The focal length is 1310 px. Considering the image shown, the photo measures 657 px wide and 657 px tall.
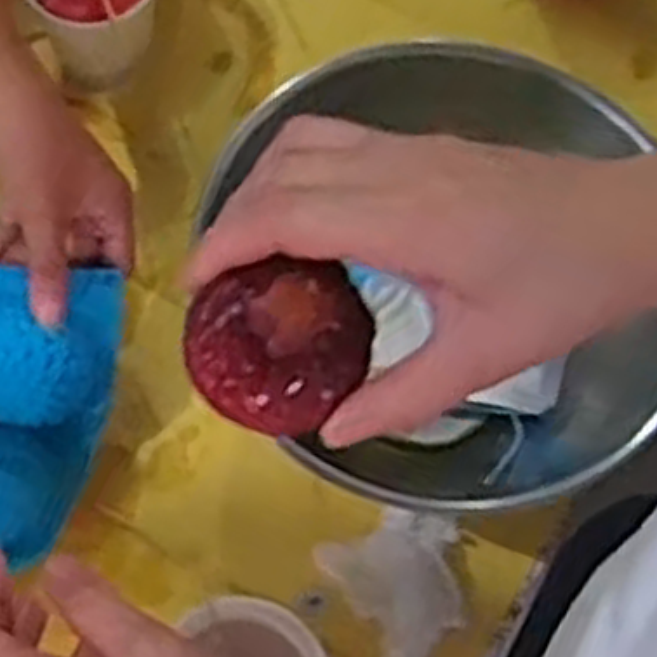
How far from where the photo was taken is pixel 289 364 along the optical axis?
430mm

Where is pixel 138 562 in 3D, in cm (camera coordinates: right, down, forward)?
(-9.3, 11.4, 64.0)

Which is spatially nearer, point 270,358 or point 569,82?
point 270,358

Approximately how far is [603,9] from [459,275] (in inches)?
16.70

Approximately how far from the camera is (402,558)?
0.641 meters

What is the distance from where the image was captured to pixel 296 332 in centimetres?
43.3

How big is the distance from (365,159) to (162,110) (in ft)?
1.079

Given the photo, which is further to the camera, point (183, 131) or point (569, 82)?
point (183, 131)

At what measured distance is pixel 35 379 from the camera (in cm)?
60.0

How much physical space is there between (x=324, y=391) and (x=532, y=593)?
0.263 metres

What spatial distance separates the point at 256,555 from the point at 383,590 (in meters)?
0.068

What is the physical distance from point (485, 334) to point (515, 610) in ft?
0.904

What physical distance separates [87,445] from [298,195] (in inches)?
10.56

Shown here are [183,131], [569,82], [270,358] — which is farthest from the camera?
[183,131]

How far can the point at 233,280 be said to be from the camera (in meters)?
0.430

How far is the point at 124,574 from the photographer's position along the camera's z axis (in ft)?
2.082

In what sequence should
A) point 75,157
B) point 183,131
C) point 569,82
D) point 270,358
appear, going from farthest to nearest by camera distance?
point 183,131
point 569,82
point 75,157
point 270,358

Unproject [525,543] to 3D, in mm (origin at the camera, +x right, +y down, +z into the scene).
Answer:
(96, 105, 655)

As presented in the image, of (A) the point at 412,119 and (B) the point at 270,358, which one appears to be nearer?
(B) the point at 270,358

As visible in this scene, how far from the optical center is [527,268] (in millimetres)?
404

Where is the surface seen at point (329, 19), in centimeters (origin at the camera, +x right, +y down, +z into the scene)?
(0.0, -17.9, 75.2)

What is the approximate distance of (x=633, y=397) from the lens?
2.096ft

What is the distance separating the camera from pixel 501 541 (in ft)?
2.145
